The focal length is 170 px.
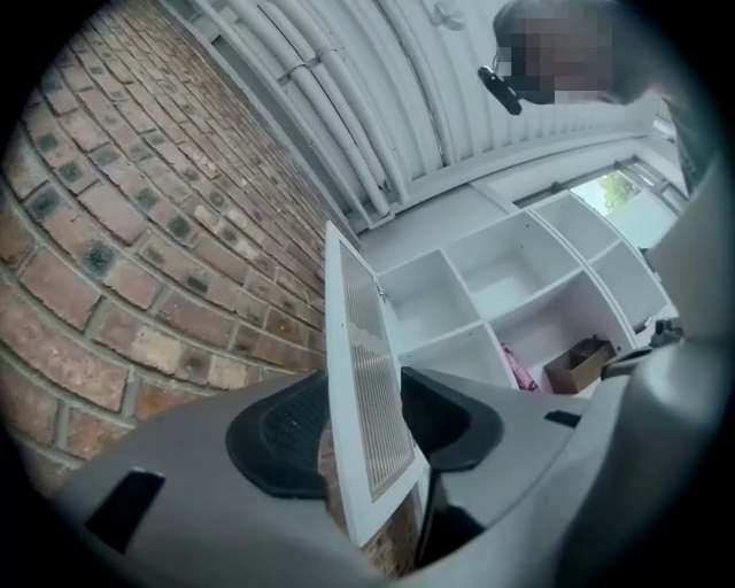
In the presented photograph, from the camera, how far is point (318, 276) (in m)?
0.552

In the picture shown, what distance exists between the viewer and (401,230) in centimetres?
127.2

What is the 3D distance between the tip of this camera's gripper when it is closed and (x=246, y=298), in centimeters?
27.9

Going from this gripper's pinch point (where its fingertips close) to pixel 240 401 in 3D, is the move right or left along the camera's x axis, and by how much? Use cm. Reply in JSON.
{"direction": "left", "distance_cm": 5.9}

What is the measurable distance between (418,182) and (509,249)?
38.26 inches

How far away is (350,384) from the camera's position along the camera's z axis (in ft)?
0.812

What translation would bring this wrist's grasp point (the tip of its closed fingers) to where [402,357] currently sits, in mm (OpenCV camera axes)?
(106, 158, 395)

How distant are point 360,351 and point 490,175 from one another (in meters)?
1.733

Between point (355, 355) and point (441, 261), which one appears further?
point (441, 261)

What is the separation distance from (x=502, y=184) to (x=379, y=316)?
158.2cm

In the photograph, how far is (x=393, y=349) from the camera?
0.489 meters

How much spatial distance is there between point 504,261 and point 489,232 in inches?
8.80

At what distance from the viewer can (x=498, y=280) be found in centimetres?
66.7

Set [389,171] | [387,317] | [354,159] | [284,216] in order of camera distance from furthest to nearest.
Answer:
[389,171]
[354,159]
[387,317]
[284,216]

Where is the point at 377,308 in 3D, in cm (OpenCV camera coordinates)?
(3.5, 5.7, 51.4)

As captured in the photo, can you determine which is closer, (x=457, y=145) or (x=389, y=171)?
(x=389, y=171)

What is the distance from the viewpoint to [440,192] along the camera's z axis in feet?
4.045

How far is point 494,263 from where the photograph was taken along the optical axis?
2.322ft

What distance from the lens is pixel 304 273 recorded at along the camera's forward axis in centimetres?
48.3

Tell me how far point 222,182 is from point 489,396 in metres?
0.523

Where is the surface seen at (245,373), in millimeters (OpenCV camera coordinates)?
(-182, 128, 216)

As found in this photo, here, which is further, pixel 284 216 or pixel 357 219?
pixel 357 219

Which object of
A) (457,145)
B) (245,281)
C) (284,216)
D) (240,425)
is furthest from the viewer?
(457,145)

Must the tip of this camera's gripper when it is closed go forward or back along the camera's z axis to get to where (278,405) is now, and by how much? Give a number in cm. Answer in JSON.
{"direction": "back", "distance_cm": 5.5}

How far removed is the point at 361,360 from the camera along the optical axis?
11.70 inches

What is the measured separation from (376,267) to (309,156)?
32.53 inches

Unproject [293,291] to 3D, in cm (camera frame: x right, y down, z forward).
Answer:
(-17.8, 0.4, 40.8)
